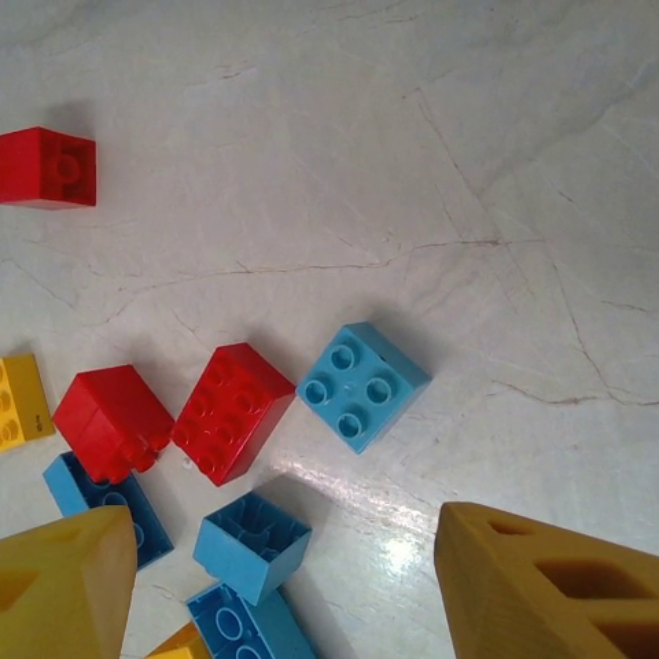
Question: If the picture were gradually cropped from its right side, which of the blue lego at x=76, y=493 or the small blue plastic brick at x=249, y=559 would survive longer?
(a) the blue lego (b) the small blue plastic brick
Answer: (a)

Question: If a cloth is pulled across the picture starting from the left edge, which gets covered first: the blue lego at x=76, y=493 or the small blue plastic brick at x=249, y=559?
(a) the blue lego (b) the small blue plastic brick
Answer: (a)

